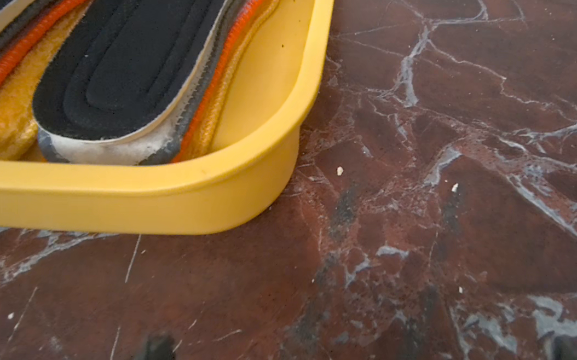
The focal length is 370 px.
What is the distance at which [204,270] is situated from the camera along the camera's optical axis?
0.174 meters

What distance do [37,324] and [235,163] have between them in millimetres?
114

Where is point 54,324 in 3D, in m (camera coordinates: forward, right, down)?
(0.171, -0.089, 0.051)

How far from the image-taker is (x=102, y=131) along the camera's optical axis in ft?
0.553

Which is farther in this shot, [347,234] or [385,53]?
[385,53]

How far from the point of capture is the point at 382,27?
0.244 metres

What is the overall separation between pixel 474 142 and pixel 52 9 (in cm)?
25.1

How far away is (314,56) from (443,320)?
0.115m

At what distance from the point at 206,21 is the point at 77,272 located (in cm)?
12.2

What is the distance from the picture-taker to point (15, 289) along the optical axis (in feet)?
0.587

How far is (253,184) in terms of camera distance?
0.141 meters

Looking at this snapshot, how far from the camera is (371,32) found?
0.792ft

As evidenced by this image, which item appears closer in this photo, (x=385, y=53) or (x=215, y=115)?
(x=215, y=115)

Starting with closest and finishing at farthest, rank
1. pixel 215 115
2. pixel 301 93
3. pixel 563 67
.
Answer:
pixel 301 93 → pixel 215 115 → pixel 563 67

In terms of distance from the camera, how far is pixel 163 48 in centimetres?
18.9

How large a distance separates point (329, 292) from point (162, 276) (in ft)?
0.235

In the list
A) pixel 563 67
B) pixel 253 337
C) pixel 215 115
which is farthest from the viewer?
pixel 563 67

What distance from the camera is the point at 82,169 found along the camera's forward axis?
117mm

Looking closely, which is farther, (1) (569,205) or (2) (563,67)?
(2) (563,67)

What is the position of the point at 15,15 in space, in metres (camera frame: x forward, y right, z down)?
(0.209, -0.135, -0.079)

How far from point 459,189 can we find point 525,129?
0.063 m

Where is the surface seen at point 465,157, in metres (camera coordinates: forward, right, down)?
(0.190, 0.098, -0.012)

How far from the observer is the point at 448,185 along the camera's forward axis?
18.3 centimetres
